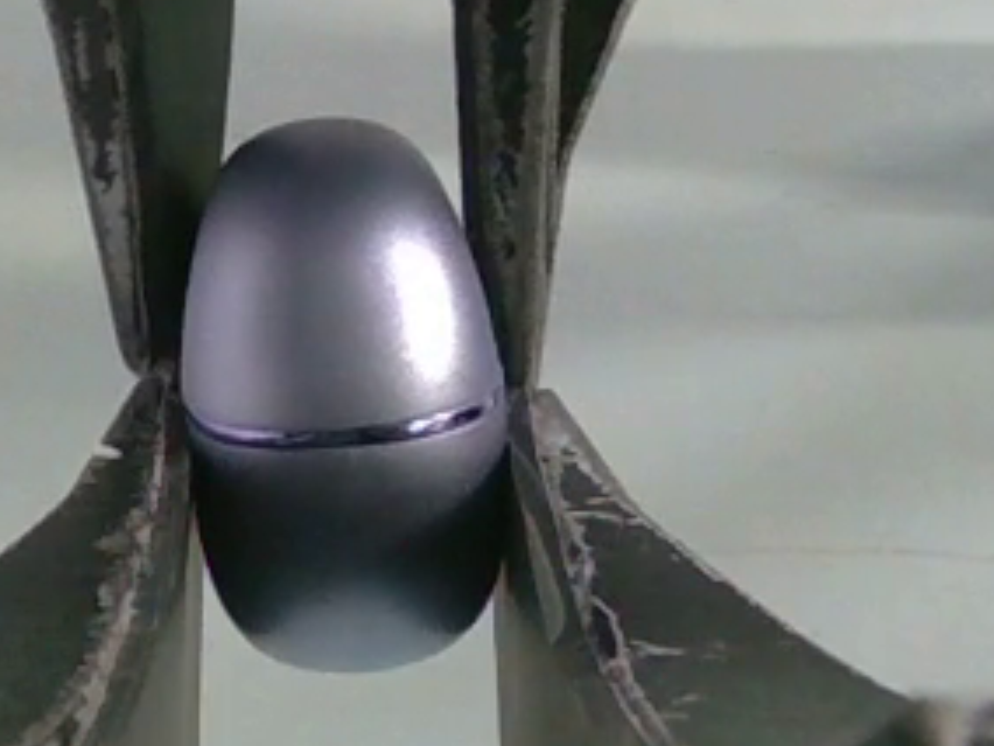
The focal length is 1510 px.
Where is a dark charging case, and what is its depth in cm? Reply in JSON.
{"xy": [341, 394], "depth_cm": 13.0}
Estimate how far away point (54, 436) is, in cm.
53.0
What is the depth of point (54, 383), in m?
0.54
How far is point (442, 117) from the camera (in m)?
0.62
